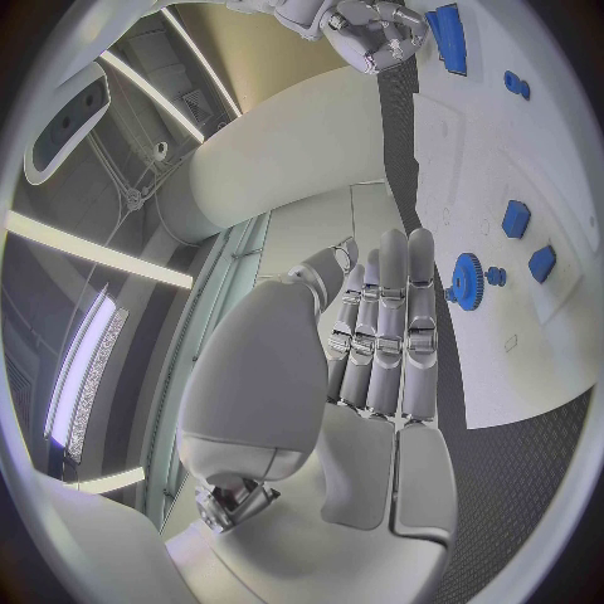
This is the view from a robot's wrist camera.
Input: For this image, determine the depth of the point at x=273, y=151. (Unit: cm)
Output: roughly 92.0 centimeters
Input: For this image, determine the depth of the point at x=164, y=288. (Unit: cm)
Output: roughly 130.7 centimeters
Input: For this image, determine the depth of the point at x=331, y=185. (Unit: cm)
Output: roughly 109.5 centimeters
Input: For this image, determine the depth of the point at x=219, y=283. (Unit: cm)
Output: roughly 151.7 centimeters
